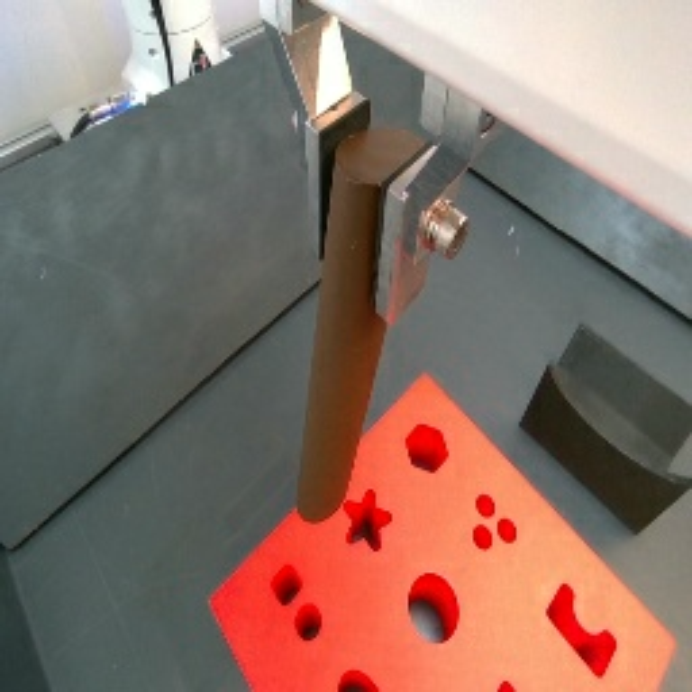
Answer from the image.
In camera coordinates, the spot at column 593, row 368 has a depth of 43.2 centimetres.
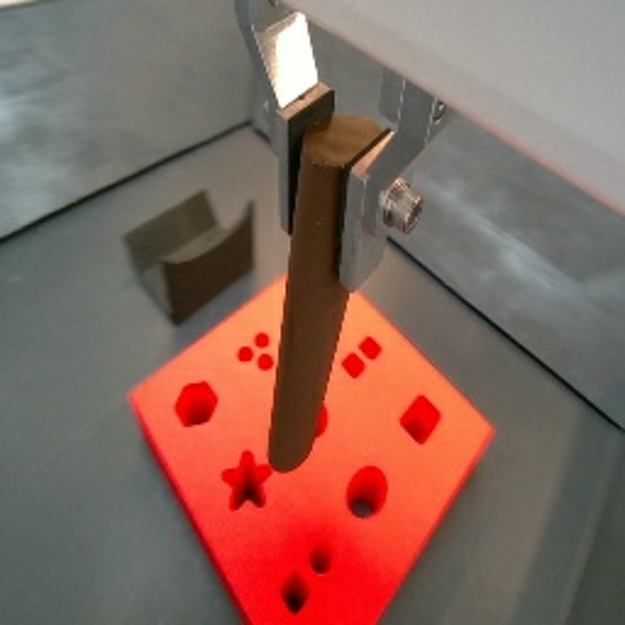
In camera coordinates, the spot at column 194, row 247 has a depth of 49.5 centimetres.
